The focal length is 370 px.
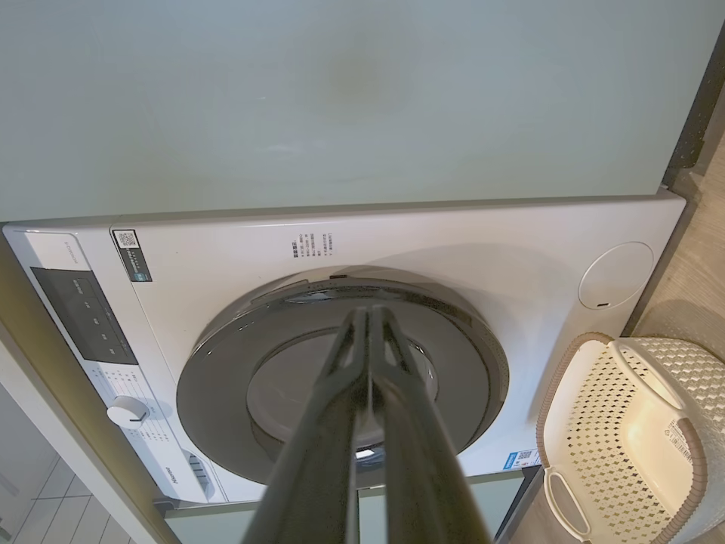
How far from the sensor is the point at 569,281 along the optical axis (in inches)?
19.11

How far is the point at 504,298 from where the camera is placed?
1.600 feet

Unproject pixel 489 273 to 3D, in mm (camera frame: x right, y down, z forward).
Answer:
(159, 2, 460)

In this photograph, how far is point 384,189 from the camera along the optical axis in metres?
0.386

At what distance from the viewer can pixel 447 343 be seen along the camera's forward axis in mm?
484

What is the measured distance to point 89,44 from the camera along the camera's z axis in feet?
0.957

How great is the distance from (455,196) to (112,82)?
33.3 centimetres

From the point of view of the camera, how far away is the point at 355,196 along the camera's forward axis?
0.387 meters

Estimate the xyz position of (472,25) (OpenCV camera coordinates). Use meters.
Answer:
(0.096, -0.216, 0.315)

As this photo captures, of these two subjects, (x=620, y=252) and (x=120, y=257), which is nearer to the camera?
(x=120, y=257)

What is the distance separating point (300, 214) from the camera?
399 millimetres

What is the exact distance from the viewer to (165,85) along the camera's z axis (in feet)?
1.030

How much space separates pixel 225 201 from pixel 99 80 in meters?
0.140

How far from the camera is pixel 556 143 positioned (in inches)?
14.96

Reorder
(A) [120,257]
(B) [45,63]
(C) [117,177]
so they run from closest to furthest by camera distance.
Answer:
(B) [45,63] → (C) [117,177] → (A) [120,257]

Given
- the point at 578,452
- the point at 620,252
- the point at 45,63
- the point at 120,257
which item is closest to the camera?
the point at 45,63

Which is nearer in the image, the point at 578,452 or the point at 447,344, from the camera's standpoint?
the point at 447,344

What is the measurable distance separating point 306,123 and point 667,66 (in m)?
0.365

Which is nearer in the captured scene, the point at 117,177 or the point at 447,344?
the point at 117,177

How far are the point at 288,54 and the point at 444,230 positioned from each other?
23.4 cm

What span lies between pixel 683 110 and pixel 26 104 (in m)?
0.637

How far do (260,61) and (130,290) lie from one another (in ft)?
0.946

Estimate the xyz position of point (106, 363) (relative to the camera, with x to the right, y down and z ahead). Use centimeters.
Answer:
(-33.6, 11.9, 48.4)
